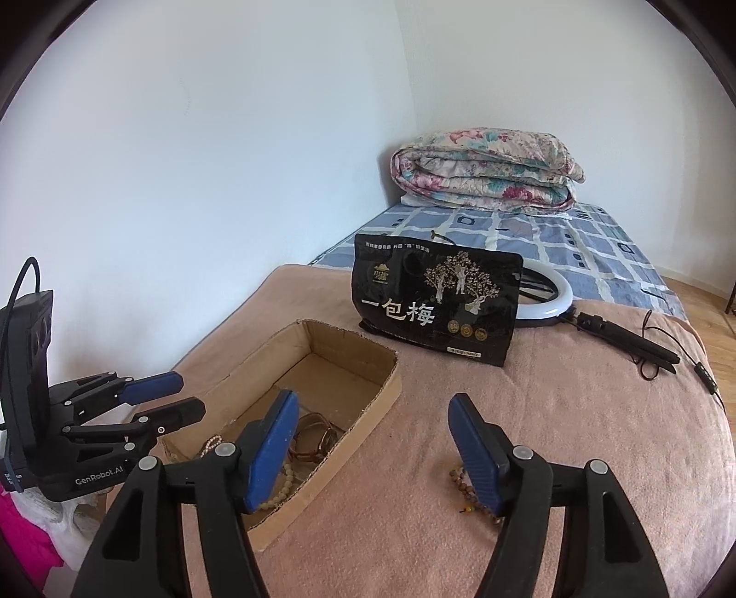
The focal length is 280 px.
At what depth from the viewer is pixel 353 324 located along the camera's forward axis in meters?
0.471

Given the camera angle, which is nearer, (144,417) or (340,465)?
(144,417)

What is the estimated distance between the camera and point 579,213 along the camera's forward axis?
0.912 meters

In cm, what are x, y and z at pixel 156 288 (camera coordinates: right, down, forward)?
(-37.6, -5.5, 39.3)

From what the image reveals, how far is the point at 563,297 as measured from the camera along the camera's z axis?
1.313ft

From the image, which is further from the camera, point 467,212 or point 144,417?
point 467,212

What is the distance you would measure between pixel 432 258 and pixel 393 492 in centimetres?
27.4

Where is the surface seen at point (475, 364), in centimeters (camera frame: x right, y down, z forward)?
(14.3, 6.0, 36.1)

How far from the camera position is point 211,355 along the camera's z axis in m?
0.447

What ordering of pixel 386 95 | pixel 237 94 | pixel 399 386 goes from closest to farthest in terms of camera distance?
pixel 399 386, pixel 237 94, pixel 386 95

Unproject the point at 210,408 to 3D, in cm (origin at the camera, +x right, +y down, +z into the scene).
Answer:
(-19.6, 10.9, 29.7)

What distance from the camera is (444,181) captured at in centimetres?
95.1

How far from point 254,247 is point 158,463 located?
1.960 ft

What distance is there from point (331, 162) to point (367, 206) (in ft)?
0.871

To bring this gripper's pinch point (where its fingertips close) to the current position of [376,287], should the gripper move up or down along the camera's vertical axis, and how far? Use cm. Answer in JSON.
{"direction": "up", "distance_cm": 8.3}

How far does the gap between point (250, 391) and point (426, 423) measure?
225 mm

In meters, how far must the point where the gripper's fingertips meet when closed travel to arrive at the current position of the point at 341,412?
0.209

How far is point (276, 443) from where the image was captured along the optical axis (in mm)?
85

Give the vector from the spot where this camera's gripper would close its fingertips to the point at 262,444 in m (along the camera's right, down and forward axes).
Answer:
(-0.035, 0.003, -0.051)

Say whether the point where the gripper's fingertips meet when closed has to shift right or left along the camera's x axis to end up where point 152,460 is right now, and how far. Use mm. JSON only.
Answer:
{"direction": "left", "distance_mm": 68}

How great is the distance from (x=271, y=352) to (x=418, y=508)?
0.864 feet

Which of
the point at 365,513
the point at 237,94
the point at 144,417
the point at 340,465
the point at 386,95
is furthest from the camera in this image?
the point at 386,95

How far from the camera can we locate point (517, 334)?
1.283ft

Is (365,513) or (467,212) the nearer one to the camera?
(365,513)

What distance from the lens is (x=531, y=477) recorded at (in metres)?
0.060

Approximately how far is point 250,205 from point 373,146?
62.6cm

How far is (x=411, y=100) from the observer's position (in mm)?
1155
